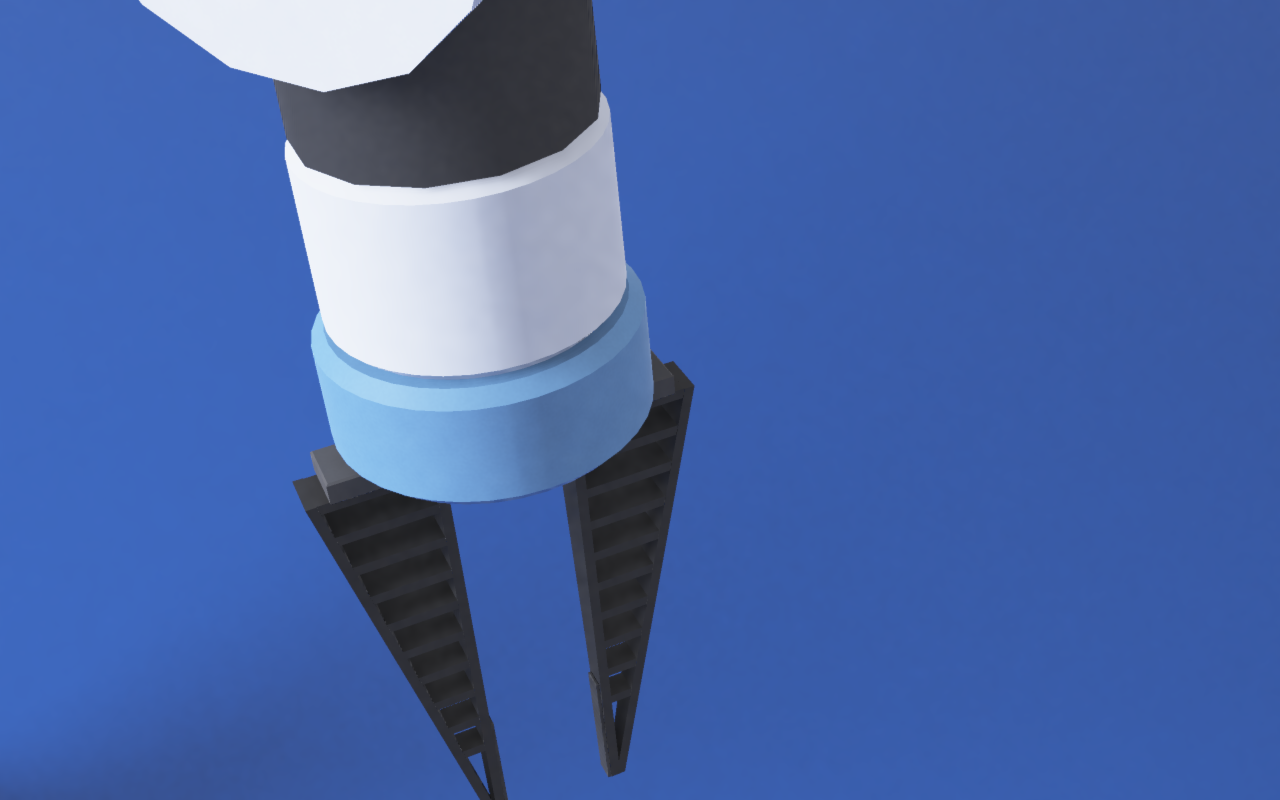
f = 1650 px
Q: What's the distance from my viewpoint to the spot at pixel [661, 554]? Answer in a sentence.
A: The spot at pixel [661, 554] is at a depth of 16.8 inches.
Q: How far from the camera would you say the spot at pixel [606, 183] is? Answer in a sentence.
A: The spot at pixel [606, 183] appears at a camera distance of 13.4 inches.
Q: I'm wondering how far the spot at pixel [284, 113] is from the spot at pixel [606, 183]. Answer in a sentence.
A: Taking depth into account, the spot at pixel [606, 183] and the spot at pixel [284, 113] are 2.6 inches apart.
